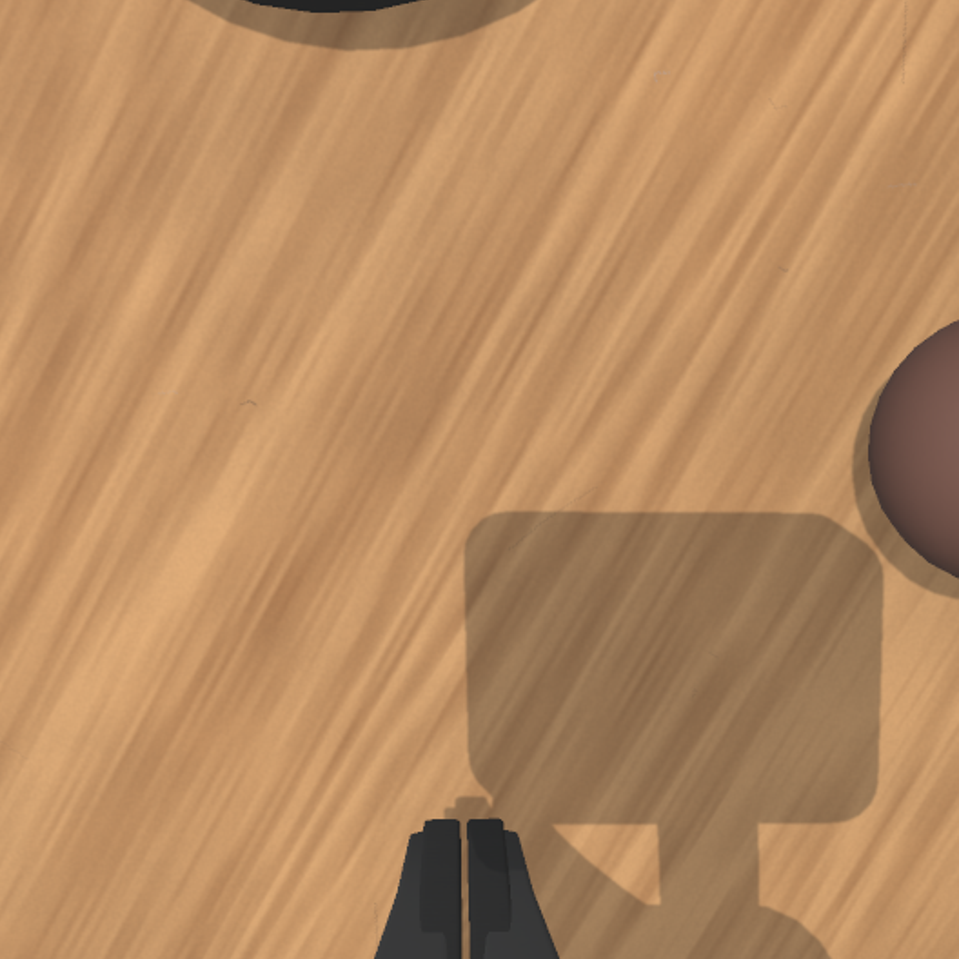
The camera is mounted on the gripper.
gripper-frame vertical shift to the point at (x=378, y=520): 4.4 cm up
delta to the point at (x=691, y=751) (gripper frame): 4.0 cm right, then 0.2 cm up, then 2.8 cm forward
gripper line-up move for the point at (x=158, y=146): 4.8 cm left, then 10.4 cm up
left or right from the gripper to the point at (x=378, y=520): Left
